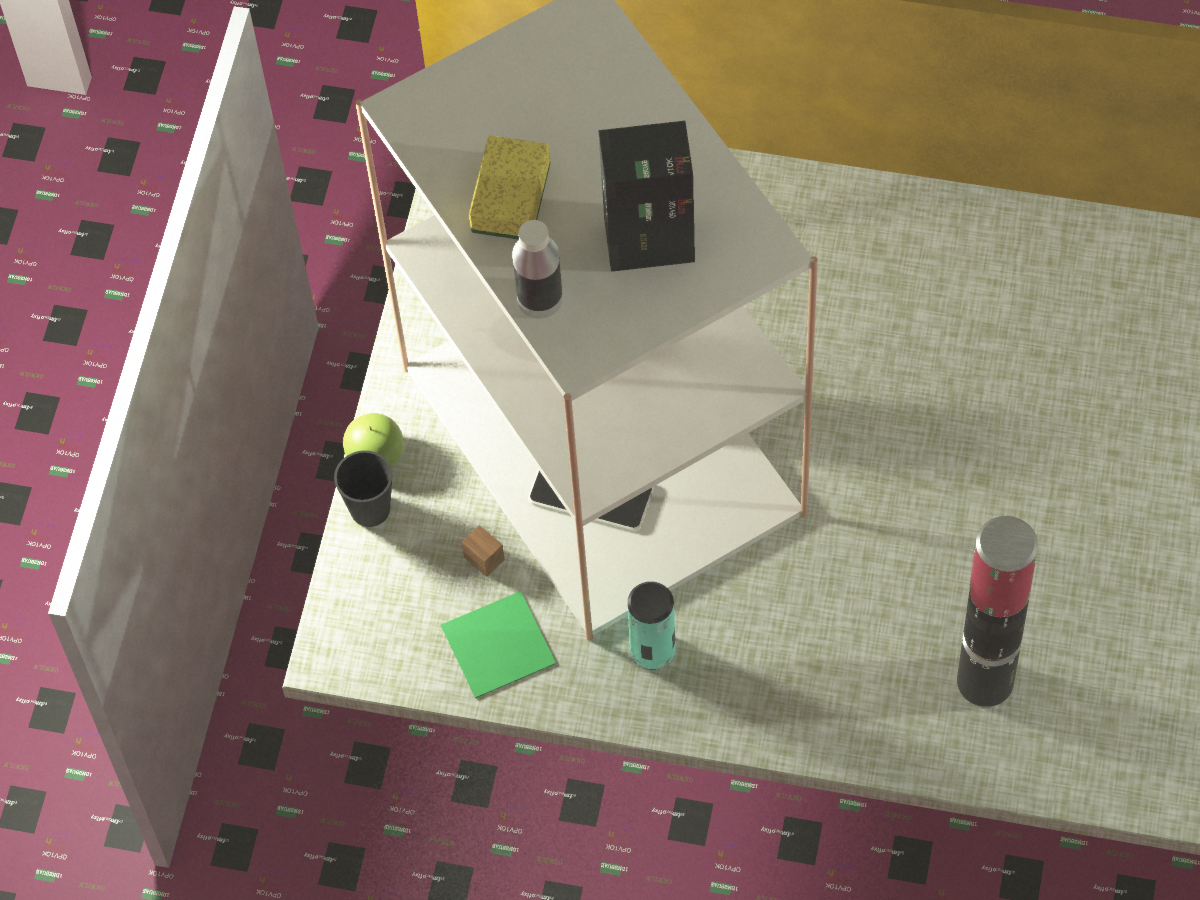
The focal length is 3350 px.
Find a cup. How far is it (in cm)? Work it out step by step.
Location: (365, 486)
Edge pixels: (363, 451), (363, 525)
Apparent size = 525 - 451 = 74 px
Physical size ≈ 8.9 cm
Distance from the camera = focal length × physical size / apparent size = 3350 × 8.9 / 74 = 402.9 cm
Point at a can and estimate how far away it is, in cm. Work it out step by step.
Location: (651, 625)
Edge pixels: (629, 626), (674, 623)
Apparent size = √((674 - 629)² + (626 - 623)²) = 45 px
Physical size ≈ 5.1 cm
Distance from the camera = focal length × physical size / apparent size = 3350 × 5.1 / 45 = 379.7 cm
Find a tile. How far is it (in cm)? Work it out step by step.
Location: (498, 644)
Edge pixels: (458, 661), (538, 627)
Apparent size = √((538 - 458)² + (661 - 627)²) = 87 px
Physical size ≈ 10.2 cm
Distance from the camera = focal length × physical size / apparent size = 3350 × 10.2 / 87 = 392.8 cm
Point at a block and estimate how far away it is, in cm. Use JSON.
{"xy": [483, 550], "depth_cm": 394.9}
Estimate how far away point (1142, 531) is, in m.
3.98
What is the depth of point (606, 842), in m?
4.53
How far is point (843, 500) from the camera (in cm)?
400.9
